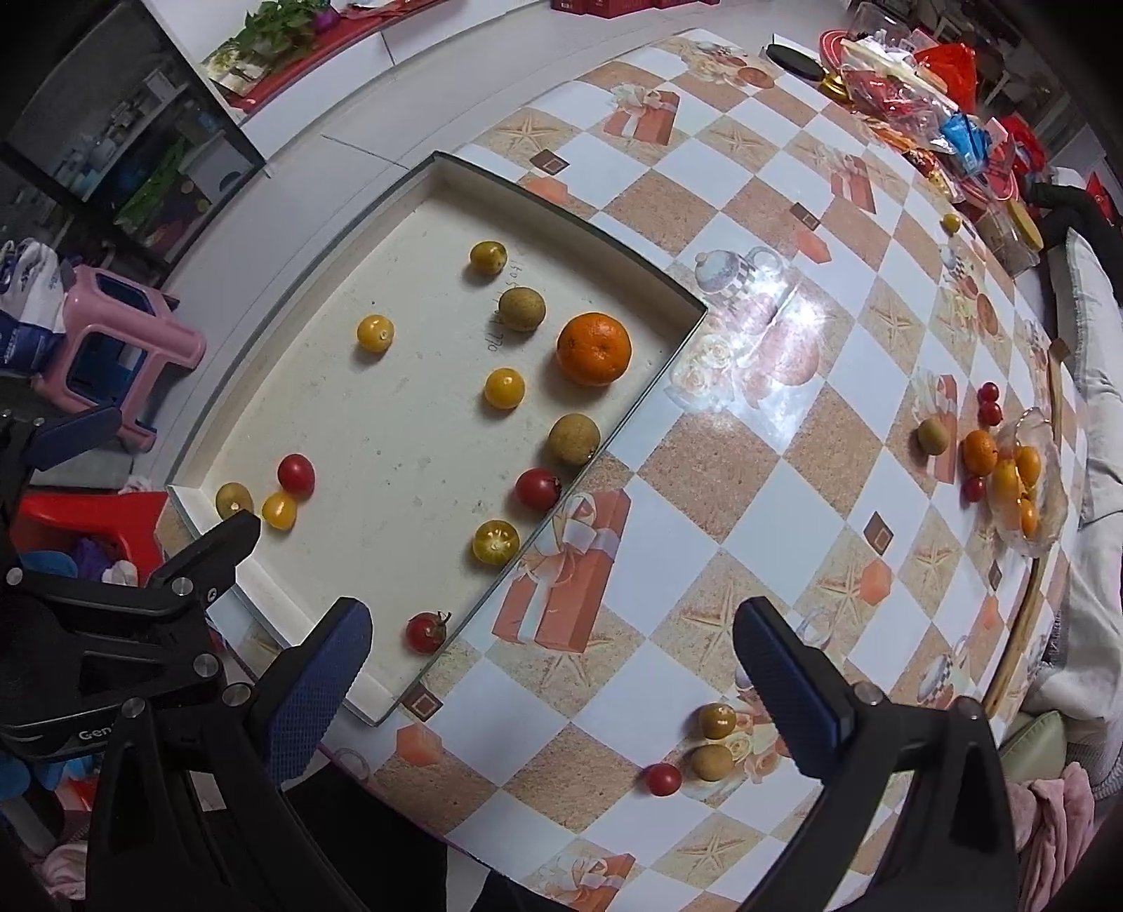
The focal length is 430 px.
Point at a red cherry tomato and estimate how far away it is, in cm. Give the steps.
Position in the image: (540, 489)
Opposite edges: (518, 477), (557, 501)
Size in pixels = sqrt((557 - 518)^2 + (501 - 477)^2) = 46 px
Real size ≈ 2.3 cm
Distance = focal length * real size / size in pixels = 430 * 2.3 / 46 = 21.5 cm
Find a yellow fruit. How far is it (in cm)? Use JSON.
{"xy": [376, 330], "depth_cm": 22.4}
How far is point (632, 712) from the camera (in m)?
0.223
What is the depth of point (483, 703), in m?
0.227
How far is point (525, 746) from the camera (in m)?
0.223
